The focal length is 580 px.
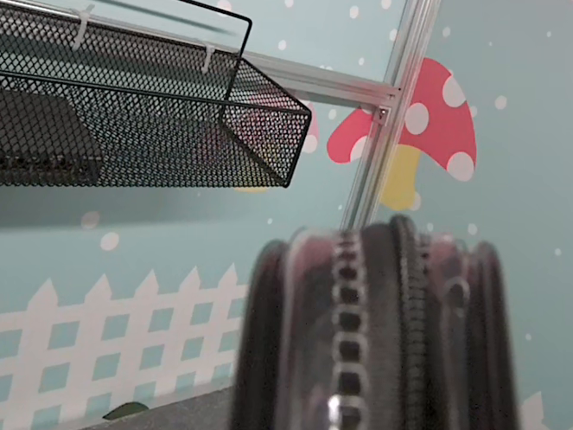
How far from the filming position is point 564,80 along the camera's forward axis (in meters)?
0.705

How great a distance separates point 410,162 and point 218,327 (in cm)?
36.9

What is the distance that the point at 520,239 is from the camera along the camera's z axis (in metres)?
0.761

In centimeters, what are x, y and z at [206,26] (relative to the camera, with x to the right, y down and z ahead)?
(-8.9, -20.9, 68.1)

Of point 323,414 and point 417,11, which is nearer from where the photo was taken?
point 323,414

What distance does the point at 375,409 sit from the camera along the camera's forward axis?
7.0cm

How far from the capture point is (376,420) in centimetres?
6.9

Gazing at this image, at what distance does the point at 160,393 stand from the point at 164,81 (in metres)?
0.420

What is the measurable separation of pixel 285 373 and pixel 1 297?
672mm

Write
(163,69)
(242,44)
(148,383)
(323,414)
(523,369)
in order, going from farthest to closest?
(148,383) → (523,369) → (242,44) → (163,69) → (323,414)

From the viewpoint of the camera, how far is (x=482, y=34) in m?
0.798

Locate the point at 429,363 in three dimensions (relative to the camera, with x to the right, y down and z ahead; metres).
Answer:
(0.018, 0.017, 0.073)

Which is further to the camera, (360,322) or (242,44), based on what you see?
(242,44)

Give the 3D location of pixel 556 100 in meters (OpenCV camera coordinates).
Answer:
(0.360, -0.142, 0.716)

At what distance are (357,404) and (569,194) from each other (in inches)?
28.77

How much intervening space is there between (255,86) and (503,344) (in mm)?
650

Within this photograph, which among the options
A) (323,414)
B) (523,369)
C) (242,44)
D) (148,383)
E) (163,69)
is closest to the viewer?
(323,414)

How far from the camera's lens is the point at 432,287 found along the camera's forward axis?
3.00 inches

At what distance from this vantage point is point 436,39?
0.862 metres

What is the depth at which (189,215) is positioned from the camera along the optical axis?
2.573 feet

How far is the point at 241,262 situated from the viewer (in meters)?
0.871

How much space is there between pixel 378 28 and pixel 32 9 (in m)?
0.501

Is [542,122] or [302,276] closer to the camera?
[302,276]
